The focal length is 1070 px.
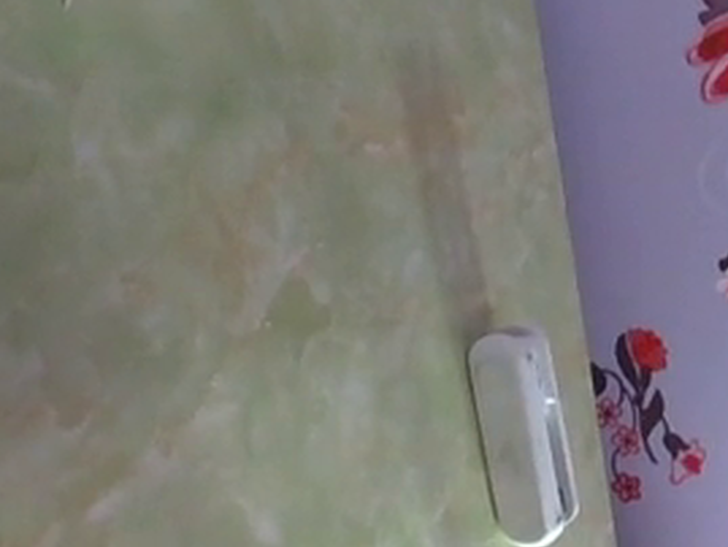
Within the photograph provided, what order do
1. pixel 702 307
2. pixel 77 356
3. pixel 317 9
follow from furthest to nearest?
pixel 702 307 > pixel 317 9 > pixel 77 356

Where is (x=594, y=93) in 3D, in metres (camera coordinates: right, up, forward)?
(0.143, 0.111, 0.662)

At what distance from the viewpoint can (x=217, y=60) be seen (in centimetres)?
37.4

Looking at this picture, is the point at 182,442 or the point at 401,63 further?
the point at 401,63

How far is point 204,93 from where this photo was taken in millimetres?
366

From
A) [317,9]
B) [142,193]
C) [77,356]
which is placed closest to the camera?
[77,356]

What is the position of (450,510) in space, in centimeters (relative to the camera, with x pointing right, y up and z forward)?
(4.0, -10.8, 47.7)

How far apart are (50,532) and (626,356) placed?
1.521 ft

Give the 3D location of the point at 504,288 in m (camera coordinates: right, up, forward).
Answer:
(0.073, -0.008, 0.550)

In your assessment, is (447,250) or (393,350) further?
(447,250)

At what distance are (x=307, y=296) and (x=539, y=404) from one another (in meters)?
0.15

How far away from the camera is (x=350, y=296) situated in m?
0.43

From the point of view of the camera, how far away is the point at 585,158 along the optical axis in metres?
0.67

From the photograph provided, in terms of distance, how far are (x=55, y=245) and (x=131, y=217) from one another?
0.03 meters

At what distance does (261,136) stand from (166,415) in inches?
4.41

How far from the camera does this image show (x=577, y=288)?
2.084 ft

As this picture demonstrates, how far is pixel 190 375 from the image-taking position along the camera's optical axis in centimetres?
34.3

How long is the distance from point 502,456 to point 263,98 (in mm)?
212

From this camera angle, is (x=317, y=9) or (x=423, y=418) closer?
(x=317, y=9)

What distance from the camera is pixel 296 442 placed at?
1.265ft

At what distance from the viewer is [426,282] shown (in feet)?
1.58

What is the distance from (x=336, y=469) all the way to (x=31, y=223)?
0.16 meters

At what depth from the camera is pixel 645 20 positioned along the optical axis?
0.64 metres
